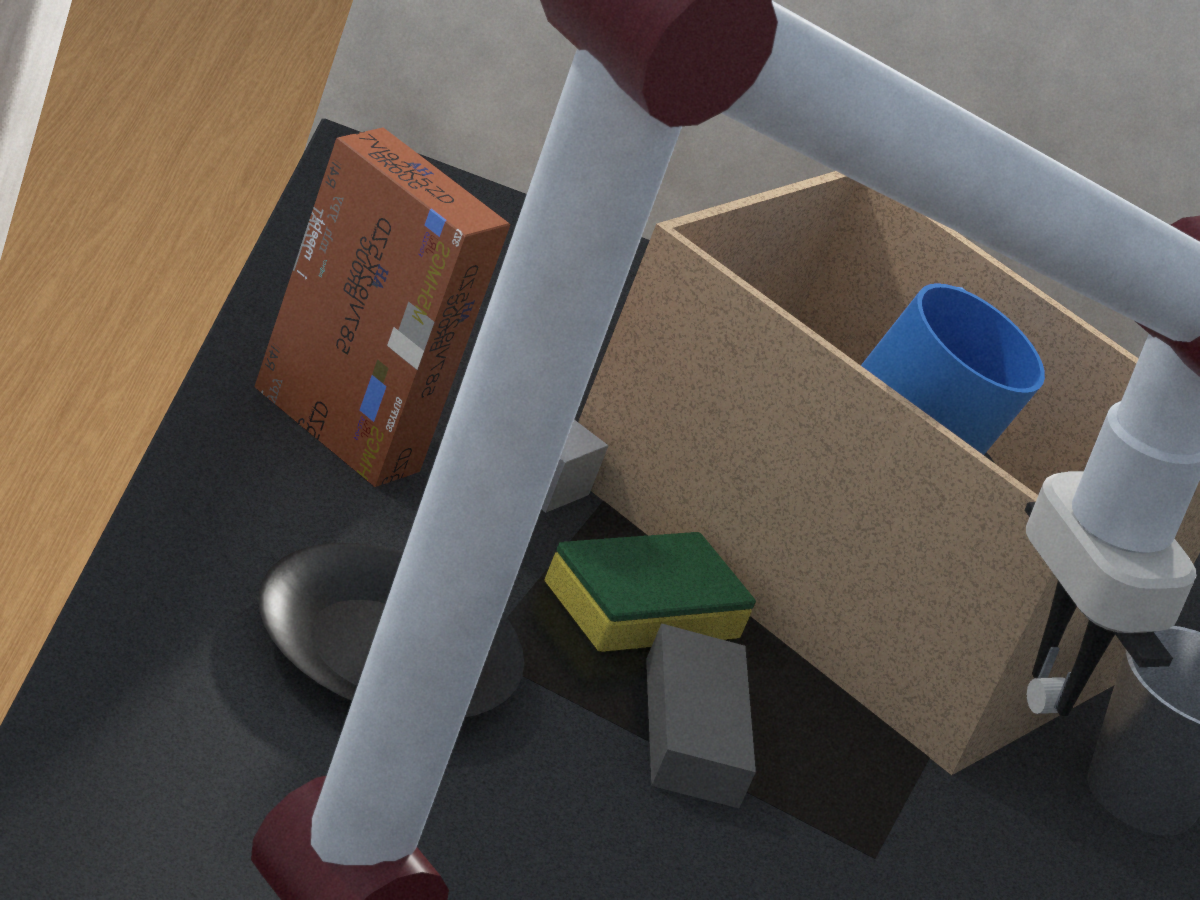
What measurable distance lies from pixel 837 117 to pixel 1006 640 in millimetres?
581

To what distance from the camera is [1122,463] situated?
1599mm

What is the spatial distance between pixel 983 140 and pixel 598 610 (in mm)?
529

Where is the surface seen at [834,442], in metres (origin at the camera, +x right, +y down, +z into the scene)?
(0.127, -0.004, 1.823)

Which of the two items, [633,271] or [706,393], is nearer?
[706,393]

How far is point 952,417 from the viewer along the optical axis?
5.999ft

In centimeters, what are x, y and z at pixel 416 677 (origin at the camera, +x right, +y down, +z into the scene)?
(-7.3, 9.0, 133.4)

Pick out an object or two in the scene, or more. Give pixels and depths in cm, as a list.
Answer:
- cap (1044,694): 169.1 cm
- mug (959,363): 181.2 cm

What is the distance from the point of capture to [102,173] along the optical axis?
3593 millimetres

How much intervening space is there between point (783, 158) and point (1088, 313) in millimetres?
234

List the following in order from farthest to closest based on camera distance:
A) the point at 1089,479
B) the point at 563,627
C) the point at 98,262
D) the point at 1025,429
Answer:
the point at 98,262 > the point at 1025,429 > the point at 563,627 > the point at 1089,479

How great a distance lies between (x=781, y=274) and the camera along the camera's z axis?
2.01 m

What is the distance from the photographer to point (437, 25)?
2244mm

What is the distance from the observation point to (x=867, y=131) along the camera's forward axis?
127.9 cm

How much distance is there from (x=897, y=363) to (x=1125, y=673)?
20.9cm

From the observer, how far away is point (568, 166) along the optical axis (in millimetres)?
1212

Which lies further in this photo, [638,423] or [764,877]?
[638,423]

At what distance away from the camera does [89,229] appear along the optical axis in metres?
3.49
